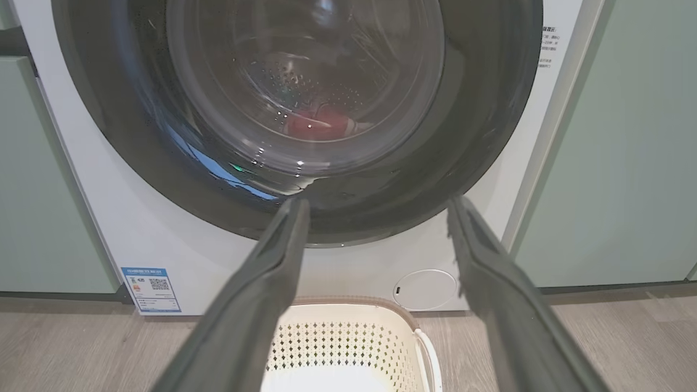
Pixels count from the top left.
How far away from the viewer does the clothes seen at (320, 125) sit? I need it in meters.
0.471 m

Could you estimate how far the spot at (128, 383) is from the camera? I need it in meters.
0.625 m

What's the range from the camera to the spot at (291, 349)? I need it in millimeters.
592 mm

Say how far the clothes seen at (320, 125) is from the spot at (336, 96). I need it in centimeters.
4.5 cm

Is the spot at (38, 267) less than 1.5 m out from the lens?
Yes

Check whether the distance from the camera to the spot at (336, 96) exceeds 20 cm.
Yes

